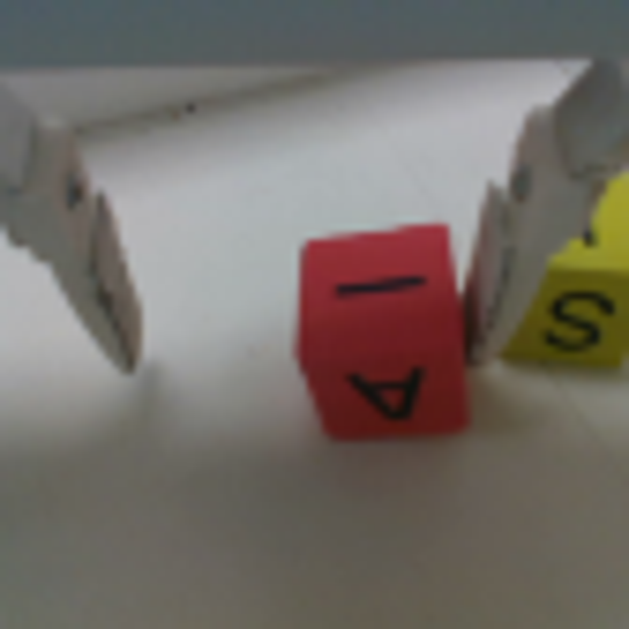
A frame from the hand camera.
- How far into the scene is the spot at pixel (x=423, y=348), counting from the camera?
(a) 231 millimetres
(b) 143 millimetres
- (b) 143 millimetres
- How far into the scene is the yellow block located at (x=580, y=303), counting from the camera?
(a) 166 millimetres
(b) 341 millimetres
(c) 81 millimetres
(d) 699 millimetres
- (a) 166 millimetres
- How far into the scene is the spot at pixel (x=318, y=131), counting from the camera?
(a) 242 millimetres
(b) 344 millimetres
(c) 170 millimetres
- (a) 242 millimetres
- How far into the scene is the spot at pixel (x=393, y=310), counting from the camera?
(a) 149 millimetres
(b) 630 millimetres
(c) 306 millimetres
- (a) 149 millimetres
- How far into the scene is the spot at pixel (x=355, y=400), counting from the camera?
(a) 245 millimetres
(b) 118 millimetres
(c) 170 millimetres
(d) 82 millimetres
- (c) 170 millimetres
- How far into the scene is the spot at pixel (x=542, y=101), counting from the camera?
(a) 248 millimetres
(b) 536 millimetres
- (a) 248 millimetres
